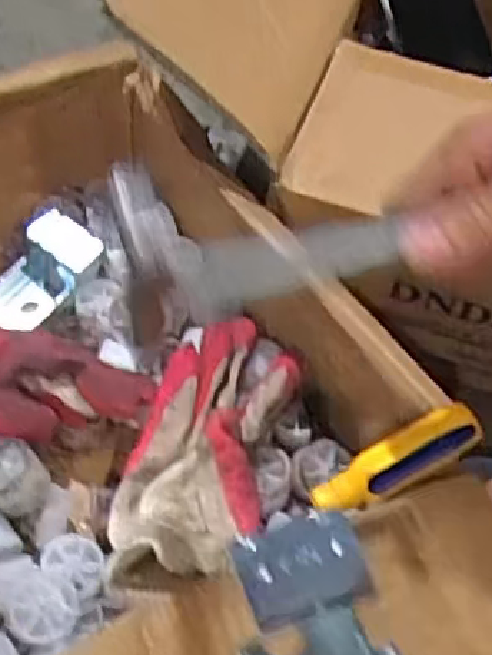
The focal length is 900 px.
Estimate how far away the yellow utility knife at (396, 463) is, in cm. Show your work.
Edges: (314, 508), (474, 415)
Real size across the line of sight ≈ 8.9 cm
Apparent size = √((474 − 314)² + (508 − 415)²) = 185 px
Depth = focal length × real size / apparent size = 900 × 8.9 / 185 = 43.3 cm
